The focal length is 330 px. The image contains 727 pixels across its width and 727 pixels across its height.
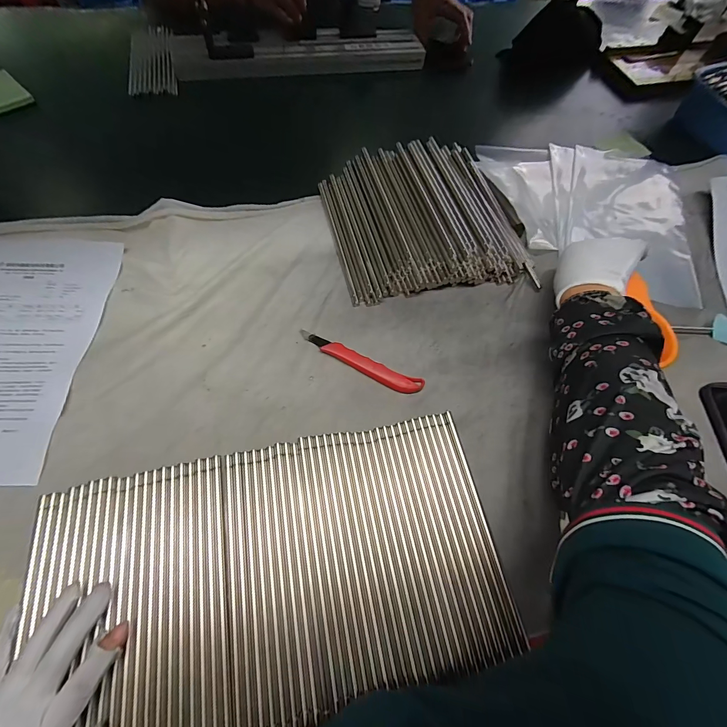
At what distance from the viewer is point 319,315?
0.420m

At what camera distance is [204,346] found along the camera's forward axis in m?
0.389

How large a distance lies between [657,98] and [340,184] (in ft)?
2.330

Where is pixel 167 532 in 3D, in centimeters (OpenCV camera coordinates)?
(-17.6, 15.1, 30.0)

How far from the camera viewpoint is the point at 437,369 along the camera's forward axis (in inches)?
15.66

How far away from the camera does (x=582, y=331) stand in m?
0.314

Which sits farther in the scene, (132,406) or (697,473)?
(132,406)

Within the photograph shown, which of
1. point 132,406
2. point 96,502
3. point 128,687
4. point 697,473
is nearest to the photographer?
point 697,473

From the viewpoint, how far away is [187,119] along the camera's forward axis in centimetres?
62.2

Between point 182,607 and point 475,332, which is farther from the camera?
point 475,332

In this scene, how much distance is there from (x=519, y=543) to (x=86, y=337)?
1.666 ft

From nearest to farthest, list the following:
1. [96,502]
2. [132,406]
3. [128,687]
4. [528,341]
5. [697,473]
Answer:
[697,473] < [128,687] < [96,502] < [132,406] < [528,341]

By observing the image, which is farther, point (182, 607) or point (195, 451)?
point (195, 451)

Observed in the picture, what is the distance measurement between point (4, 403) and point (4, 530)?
125mm

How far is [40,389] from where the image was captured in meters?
0.347

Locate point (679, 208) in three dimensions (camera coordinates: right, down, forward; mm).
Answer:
(531, -261, 562)

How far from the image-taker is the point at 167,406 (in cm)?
35.2

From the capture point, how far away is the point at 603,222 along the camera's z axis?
518 millimetres

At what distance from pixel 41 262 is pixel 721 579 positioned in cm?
68.5

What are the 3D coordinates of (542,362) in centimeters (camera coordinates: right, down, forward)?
(21.4, -0.2, 39.9)

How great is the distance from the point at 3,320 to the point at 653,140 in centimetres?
115.2

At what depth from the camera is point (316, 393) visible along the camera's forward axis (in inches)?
14.77

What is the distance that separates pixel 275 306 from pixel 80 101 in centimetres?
57.1
